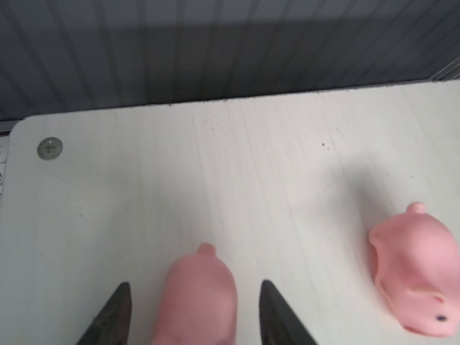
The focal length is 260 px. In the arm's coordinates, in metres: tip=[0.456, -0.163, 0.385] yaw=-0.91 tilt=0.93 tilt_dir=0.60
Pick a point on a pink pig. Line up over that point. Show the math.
Pink pig: pixel (423, 283)
Where the gripper would land: (192, 298)
Error right in the picture ≈ 0.089 m
Error up in the picture ≈ 0.004 m
Picture right, in the arm's axes = (cos(yaw), sin(yaw)) = (cos(-0.91), sin(-0.91)) = (0.614, -0.790)
Picture up, in the arm's axes = (-sin(yaw), cos(yaw)) = (0.790, 0.614)
Move = error right × picture right + error up × picture up = 0.089 × (0.614, -0.790) + 0.004 × (0.790, 0.614) = (0.058, -0.068) m
Target = tip + move = (0.456, -0.163) + (0.058, -0.068) = (0.514, -0.231) m
Distance to move = √(0.058² + (-0.068)²) = 0.089 m
Lined up already (within 0.02 m)? 0.089 ≥ 0.02, so no
